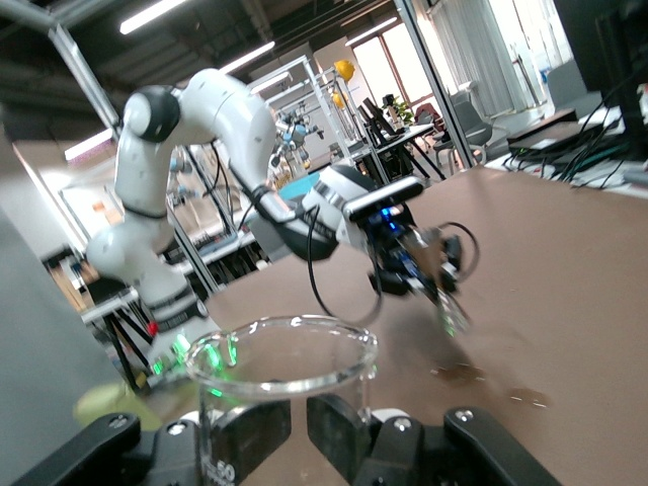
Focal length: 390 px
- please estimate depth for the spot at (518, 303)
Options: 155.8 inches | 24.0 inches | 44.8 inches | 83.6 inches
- 24.0 inches
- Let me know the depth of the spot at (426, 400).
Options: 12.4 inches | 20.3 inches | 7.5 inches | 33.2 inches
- 20.3 inches
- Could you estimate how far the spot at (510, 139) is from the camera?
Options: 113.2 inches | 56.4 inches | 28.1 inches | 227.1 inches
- 56.4 inches
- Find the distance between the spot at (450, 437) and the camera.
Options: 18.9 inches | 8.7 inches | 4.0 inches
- 4.0 inches
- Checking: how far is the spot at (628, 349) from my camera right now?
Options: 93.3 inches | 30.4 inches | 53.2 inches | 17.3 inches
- 17.3 inches
